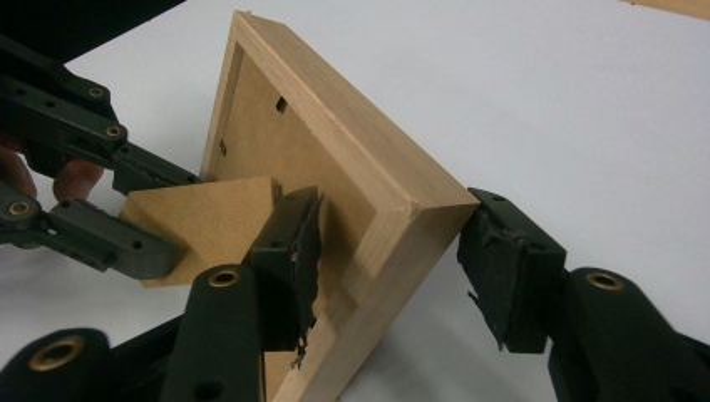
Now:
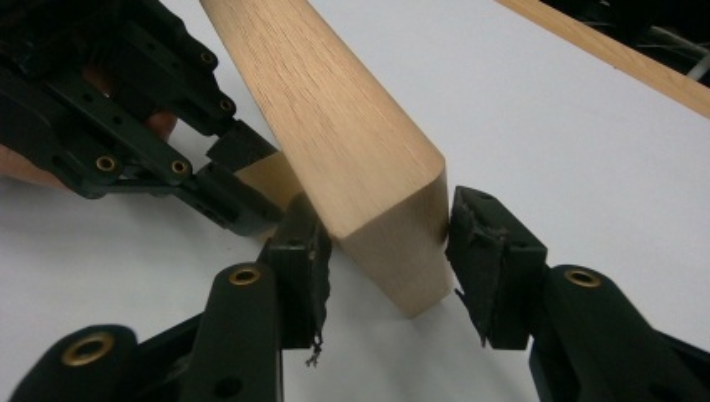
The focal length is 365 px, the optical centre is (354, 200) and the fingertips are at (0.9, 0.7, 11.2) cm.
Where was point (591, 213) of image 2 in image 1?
[606, 197]
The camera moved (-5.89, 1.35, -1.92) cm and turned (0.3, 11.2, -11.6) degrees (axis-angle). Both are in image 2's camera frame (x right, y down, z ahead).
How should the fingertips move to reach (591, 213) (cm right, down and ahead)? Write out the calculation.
Same point in image 1: (606, 197)
Lens distortion: small
Without the rotation = (606, 197) rotated by (-0.3, -11.2, 11.6) degrees = (508, 238)
Disparity in x = 508 - 591 = -83 px
Pixels from centre = 508 - 354 = 154 px
Depth = (focal length × move right - pixels from centre × move ahead) / disparity = (365 × (-5.89) - 154 × (-1.92)) / (-83) = (-2149.85 - (-295.68)) / (-83) = -1854.17 / (-83) = 22.3 cm
Right of the camera = (x - centre x) × depth / focal length = (591 - 354) × 22.3 / 365 = 14.5 cm
Down from the camera = (y - centre y) × depth / focal length = (213 - 200) × 22.3 / 365 = 0.8 cm
Offset = (right, down, depth) - fingertips = (14.5, 0.8, 22.3) - (0.9, 0.7, 11.2) = (13.6, 0.1, 11.1) cm
Would the fingertips close on that exact spot? no
